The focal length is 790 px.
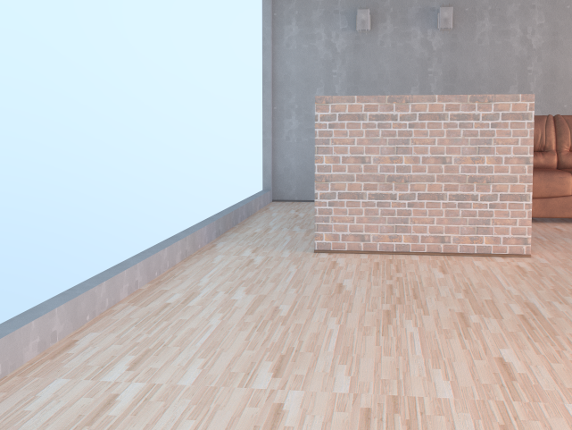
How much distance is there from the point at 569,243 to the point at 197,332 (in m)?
3.53

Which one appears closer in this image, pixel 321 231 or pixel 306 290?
pixel 306 290

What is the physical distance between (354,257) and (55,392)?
292 cm

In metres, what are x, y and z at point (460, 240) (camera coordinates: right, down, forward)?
(1.15, 0.16, 5.27)

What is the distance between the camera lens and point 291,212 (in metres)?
7.95

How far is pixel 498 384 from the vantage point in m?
2.66

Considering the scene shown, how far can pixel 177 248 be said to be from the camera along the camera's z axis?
195 inches

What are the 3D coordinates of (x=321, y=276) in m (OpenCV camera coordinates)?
(0.20, 0.35, 4.54)

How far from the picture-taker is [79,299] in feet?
11.0

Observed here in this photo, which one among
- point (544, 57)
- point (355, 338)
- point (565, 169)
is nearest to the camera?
point (355, 338)

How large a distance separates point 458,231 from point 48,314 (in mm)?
3033

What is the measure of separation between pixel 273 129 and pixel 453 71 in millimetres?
2092

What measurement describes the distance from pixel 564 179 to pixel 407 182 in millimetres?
2364

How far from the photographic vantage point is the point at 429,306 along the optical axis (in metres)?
3.81

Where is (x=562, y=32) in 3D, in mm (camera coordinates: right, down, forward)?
(2956, -1948, 8512)

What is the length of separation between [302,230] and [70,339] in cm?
356

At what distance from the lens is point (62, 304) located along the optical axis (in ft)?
10.5

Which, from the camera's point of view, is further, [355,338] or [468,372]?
[355,338]

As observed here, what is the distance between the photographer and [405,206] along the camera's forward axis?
5.29 metres

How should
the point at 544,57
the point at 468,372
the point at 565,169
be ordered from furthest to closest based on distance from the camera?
the point at 544,57
the point at 565,169
the point at 468,372

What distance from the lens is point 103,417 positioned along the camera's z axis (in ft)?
7.67

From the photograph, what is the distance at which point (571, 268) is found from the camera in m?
4.82

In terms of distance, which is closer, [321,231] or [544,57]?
[321,231]
